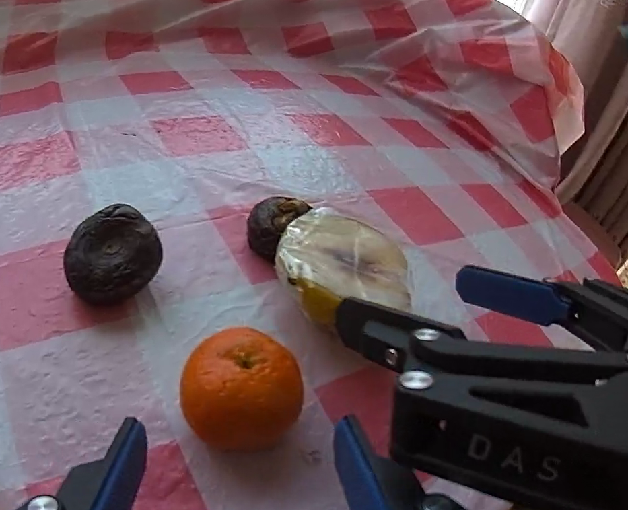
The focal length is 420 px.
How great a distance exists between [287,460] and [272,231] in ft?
0.330

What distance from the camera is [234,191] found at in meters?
0.232

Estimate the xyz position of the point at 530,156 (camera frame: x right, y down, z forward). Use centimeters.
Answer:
(23.5, -11.3, 39.6)

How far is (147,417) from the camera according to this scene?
0.413 ft

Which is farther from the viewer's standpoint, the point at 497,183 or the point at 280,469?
the point at 497,183

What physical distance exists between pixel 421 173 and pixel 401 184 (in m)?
0.039

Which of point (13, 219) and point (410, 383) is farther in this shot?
point (13, 219)

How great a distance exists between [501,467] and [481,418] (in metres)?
0.013

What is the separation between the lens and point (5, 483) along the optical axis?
0.295 feet

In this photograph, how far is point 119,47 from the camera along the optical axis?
0.375 m

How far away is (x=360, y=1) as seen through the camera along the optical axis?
18.74 inches

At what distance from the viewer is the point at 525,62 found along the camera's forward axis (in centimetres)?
37.3

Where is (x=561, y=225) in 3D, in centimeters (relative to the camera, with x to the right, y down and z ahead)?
(25.9, -4.1, 37.7)

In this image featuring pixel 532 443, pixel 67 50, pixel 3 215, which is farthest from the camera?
pixel 67 50

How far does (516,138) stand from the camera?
40.2 centimetres

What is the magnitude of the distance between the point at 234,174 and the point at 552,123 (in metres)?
0.352

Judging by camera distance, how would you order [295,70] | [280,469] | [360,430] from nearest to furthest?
[360,430], [280,469], [295,70]

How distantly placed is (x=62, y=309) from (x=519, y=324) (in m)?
0.245

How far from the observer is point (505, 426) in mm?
67

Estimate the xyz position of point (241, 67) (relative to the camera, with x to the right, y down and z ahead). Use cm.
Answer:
(-6.7, -20.1, 40.5)

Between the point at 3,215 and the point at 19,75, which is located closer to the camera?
the point at 3,215

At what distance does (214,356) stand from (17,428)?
0.248 feet

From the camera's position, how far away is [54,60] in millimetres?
327
